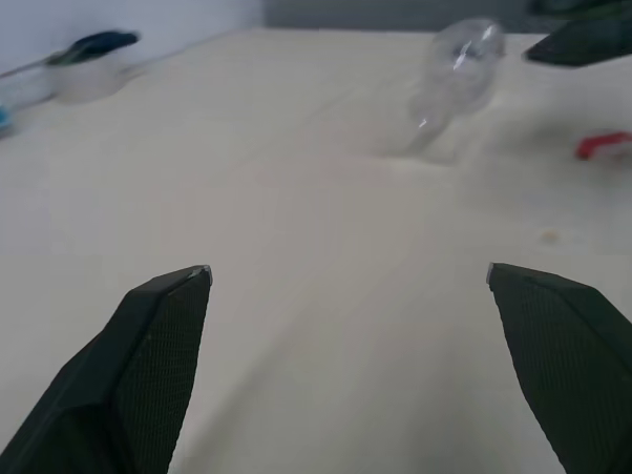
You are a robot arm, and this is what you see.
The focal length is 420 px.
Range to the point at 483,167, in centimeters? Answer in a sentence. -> The distance from the camera to the point at 483,167 is 30 cm.
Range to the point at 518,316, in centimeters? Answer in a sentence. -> The distance from the camera to the point at 518,316 is 9 cm.
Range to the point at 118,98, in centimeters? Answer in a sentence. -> The distance from the camera to the point at 118,98 is 51 cm.
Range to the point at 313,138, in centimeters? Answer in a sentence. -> The distance from the camera to the point at 313,138 is 36 cm.
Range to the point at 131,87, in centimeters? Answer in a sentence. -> The distance from the camera to the point at 131,87 is 54 cm.
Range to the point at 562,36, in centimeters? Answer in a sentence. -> The distance from the camera to the point at 562,36 is 24 cm.
